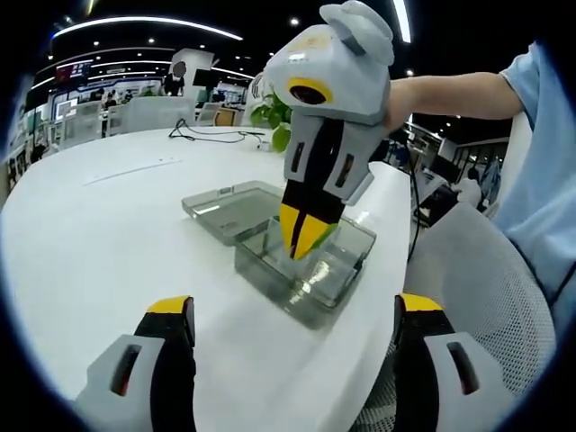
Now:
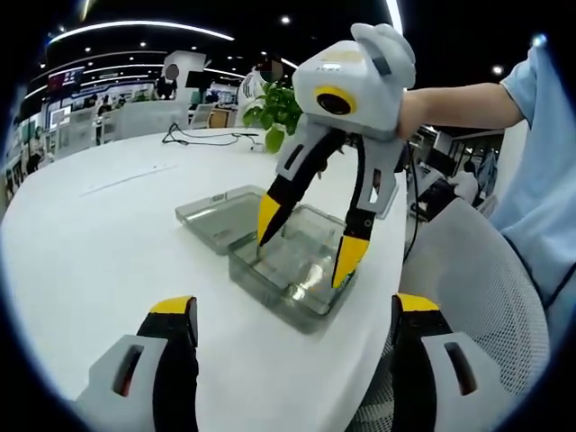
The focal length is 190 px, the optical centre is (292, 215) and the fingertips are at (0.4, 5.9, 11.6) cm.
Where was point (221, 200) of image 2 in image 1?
[228, 193]
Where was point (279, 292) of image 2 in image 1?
[287, 283]
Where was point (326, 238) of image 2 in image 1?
[333, 235]
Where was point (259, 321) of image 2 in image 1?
[263, 314]
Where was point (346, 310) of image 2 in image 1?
[353, 305]
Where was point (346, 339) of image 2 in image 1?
[351, 335]
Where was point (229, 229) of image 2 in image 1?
[235, 221]
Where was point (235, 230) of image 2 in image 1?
[242, 223]
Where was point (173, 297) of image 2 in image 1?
[170, 297]
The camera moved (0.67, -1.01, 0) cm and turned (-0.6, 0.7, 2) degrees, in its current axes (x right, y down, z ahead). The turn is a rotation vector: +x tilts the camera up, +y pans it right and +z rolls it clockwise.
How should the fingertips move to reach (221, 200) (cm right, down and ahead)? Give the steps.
Match in image 1: (228, 193)
Lens distortion: small
Without the rotation = (228, 193) rotated by (0.6, -0.7, -2) degrees = (225, 193)
Parallax in y = 193 - 200 = -7 px, too small to triangulate
Depth by eye ≈ 29.1 cm
Right of the camera ≈ -11.4 cm
Down from the camera ≈ -2.4 cm
Offset = (right, down, depth) - fingertips = (-11.4, -2.4, 29.1) - (0.4, 5.9, 11.6) = (-11.8, -8.3, 17.5) cm
Would closing now pinch that exact spot? no
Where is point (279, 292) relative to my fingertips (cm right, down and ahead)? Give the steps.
Match in image 1: (287, 283)
Lens distortion: too large to triangulate
Depth by eye ≈ 15.0 cm
Right of the camera ≈ -1.1 cm
Down from the camera ≈ 6.5 cm
Offset = (right, down, depth) - fingertips = (-1.1, 6.5, 15.0) - (0.4, 5.9, 11.6) = (-1.5, 0.6, 3.4) cm
Would closing now pinch that exact spot? no
